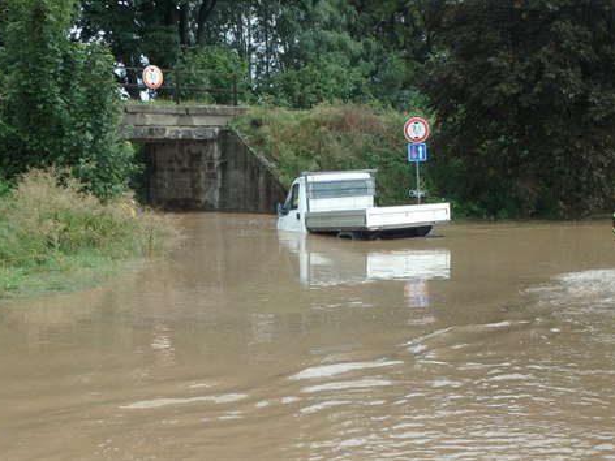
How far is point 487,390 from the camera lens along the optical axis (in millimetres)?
6356

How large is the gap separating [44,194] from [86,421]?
917 cm

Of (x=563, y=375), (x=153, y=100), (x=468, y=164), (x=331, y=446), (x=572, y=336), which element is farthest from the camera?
(x=153, y=100)

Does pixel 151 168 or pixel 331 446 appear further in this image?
pixel 151 168

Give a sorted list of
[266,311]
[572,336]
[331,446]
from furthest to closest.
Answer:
[266,311], [572,336], [331,446]

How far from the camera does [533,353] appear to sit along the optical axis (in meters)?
7.49

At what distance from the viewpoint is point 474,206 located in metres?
26.9

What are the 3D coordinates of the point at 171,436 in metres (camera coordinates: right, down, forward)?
(-0.88, 1.33, 5.36)

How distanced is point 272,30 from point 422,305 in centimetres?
3820

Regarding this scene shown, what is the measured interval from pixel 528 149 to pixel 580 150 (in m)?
2.10

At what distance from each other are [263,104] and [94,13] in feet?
46.7

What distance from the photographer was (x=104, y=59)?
19.2m

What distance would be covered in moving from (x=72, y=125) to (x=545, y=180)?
48.3ft

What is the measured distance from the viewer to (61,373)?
276 inches

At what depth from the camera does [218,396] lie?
6.24 metres

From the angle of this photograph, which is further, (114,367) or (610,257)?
(610,257)

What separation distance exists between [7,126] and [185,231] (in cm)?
540

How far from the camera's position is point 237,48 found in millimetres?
50606

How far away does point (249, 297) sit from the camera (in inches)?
433

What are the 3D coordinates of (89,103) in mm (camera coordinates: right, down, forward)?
(-4963, -2892, 18988)

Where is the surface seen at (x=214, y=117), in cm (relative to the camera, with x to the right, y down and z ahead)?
(-349, -423, 3112)

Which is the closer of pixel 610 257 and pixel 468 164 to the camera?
pixel 610 257

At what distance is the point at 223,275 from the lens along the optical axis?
1340 centimetres
